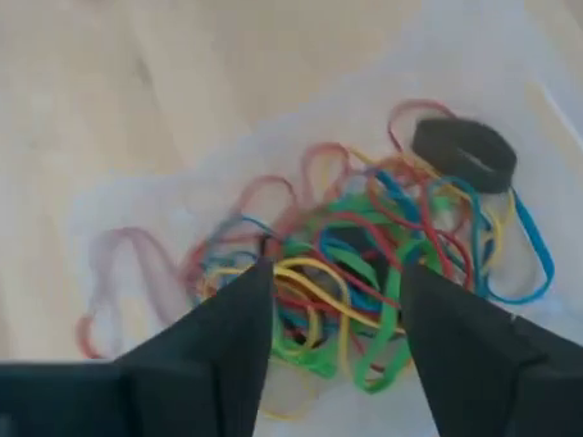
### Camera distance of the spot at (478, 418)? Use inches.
Depth: 2.7 inches.

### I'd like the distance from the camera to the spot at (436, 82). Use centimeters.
Its depth is about 23.0 centimeters.

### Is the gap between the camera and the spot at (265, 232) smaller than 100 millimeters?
no

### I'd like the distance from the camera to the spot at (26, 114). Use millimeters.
Around 276 millimeters.

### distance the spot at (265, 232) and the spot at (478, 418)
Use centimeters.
I get 17.3 centimeters.

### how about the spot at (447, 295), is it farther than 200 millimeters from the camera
no

